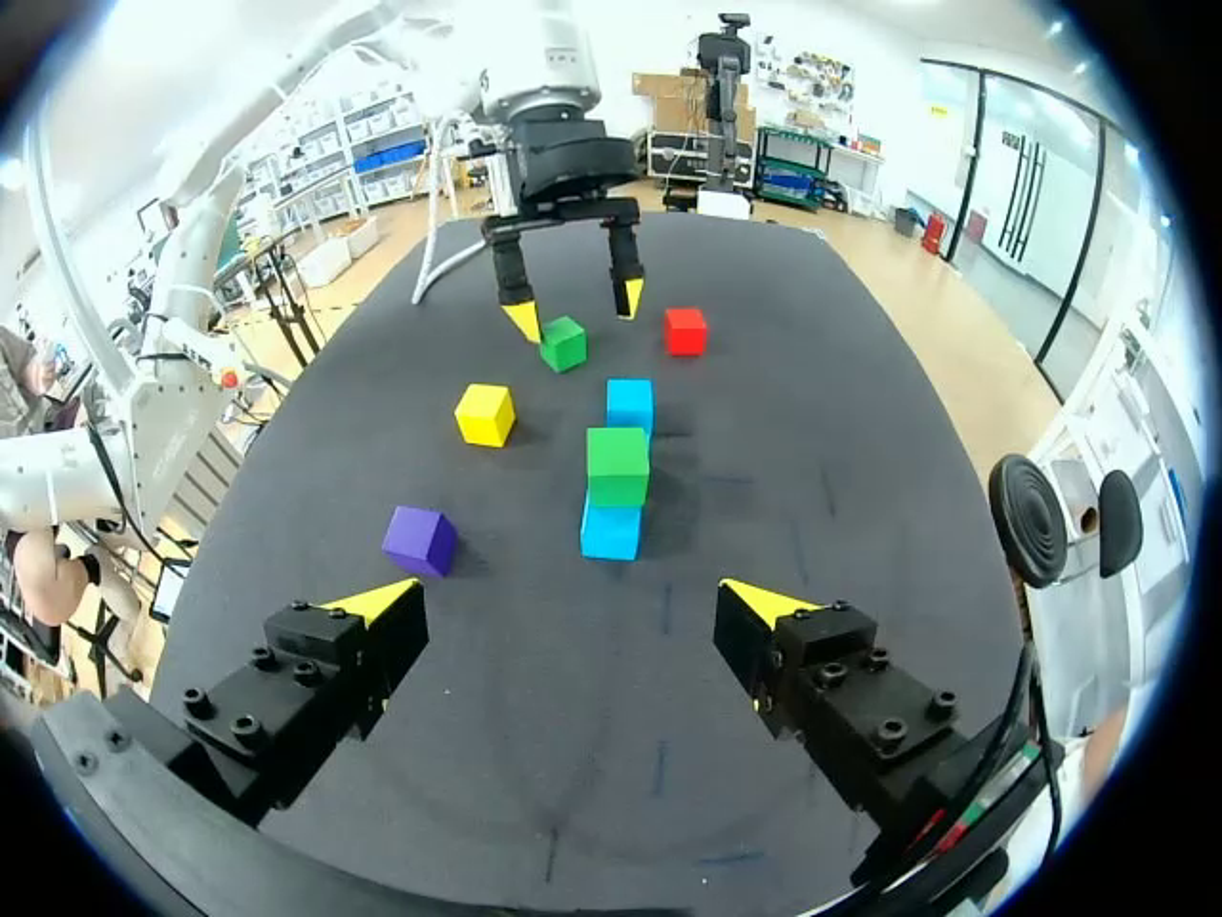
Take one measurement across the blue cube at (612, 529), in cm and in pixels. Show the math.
Actual size: about 3.0 cm
Edge pixels: (581, 526), (638, 533)
Size in the image = sqrt((638 - 581)^2 + (533 - 526)^2) = 57 px
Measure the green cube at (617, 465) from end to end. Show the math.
Actual size: about 4.0 cm
Edge pixels: (617, 428), (617, 507)
Size in the image = 507 - 428 = 79 px
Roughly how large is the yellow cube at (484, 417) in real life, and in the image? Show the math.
Actual size: about 4.3 cm
Edge pixels: (484, 384), (484, 446)
Size in the image = 446 - 384 = 62 px
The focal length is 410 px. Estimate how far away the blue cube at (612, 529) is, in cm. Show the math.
Depth = focal length * actual size / size in the image = 410 * 3.0 / 57 = 21.6 cm
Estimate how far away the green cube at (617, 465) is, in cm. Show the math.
Depth = focal length * actual size / size in the image = 410 * 4.0 / 79 = 20.8 cm
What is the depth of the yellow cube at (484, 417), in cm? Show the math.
Depth = focal length * actual size / size in the image = 410 * 4.3 / 62 = 28.4 cm
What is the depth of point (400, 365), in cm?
35.2
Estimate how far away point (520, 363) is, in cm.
33.8
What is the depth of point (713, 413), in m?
0.290
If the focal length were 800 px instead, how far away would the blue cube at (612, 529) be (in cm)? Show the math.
Depth = focal length * actual size / size in the image = 800 * 3.0 / 57 = 42.1 cm
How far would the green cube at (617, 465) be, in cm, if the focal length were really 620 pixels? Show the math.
Depth = focal length * actual size / size in the image = 620 * 4.0 / 79 = 31.4 cm
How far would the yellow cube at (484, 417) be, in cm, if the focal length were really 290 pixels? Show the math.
Depth = focal length * actual size / size in the image = 290 * 4.3 / 62 = 20.1 cm
